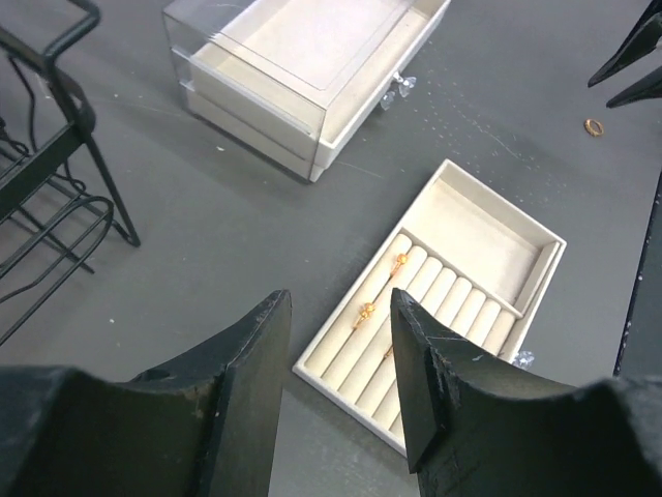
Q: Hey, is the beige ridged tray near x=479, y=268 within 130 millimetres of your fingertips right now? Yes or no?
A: No
